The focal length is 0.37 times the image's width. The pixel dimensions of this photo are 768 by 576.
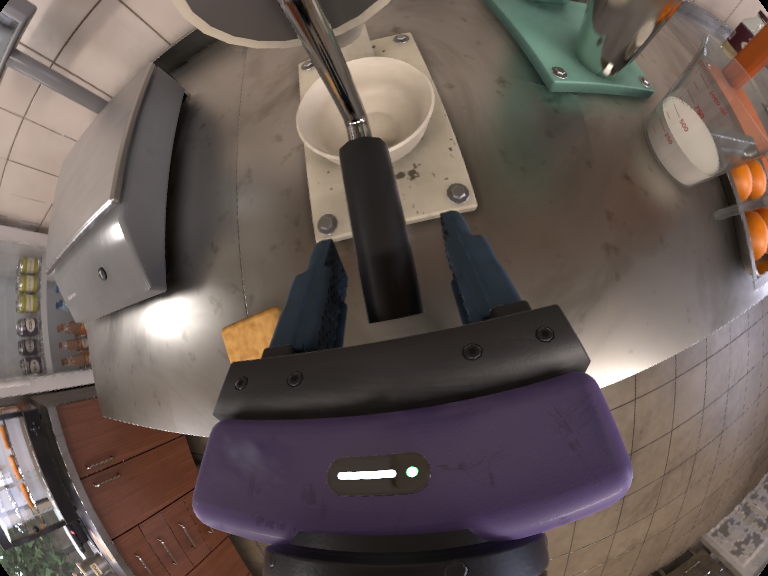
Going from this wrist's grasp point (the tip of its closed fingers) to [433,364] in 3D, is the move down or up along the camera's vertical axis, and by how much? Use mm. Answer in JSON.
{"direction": "down", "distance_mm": 39}

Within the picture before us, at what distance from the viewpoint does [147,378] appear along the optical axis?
0.29 meters

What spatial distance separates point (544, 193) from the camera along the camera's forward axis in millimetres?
217

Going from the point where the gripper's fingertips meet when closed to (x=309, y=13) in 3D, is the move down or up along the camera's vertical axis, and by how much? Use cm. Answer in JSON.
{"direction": "up", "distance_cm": 6.2}

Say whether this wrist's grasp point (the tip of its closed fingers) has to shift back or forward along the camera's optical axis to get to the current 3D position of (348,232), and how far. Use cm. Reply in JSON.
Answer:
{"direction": "forward", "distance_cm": 8.1}

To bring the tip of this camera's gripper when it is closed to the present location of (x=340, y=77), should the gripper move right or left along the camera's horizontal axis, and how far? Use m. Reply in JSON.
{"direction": "left", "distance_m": 0.021}

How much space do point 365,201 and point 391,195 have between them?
0.45 inches

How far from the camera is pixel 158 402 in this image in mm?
280

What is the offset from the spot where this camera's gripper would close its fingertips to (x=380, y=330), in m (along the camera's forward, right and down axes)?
(0.083, -0.007, 0.057)

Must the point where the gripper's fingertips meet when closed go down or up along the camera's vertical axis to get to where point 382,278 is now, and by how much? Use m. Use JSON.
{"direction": "down", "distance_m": 0.018}

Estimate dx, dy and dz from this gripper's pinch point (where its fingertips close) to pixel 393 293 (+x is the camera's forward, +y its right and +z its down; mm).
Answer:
(-45, 0, 24)

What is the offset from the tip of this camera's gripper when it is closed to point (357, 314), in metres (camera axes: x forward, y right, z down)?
(0.087, -0.026, 0.044)

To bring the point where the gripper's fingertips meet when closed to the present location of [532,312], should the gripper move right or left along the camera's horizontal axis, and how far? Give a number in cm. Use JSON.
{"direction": "right", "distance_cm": 3.3}

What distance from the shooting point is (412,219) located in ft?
0.74

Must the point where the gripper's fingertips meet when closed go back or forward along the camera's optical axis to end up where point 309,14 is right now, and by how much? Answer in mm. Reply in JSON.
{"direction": "back", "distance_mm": 95}

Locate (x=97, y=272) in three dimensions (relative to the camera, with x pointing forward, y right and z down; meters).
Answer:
(0.235, -0.371, -0.020)

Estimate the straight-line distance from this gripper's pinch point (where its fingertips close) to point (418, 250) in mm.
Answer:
86

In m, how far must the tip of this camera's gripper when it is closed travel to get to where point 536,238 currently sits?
0.14

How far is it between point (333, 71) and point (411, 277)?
0.287 feet
